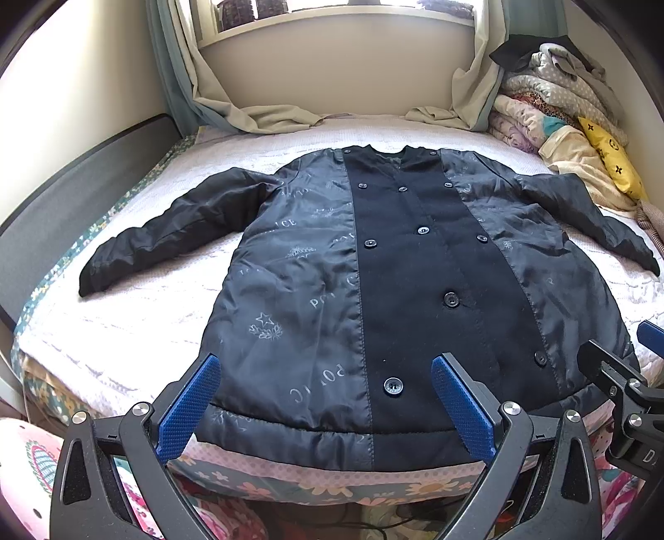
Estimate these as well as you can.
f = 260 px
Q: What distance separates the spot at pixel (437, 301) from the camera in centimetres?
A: 21.7 cm.
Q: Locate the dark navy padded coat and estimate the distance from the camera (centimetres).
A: (399, 283), 24.1 cm
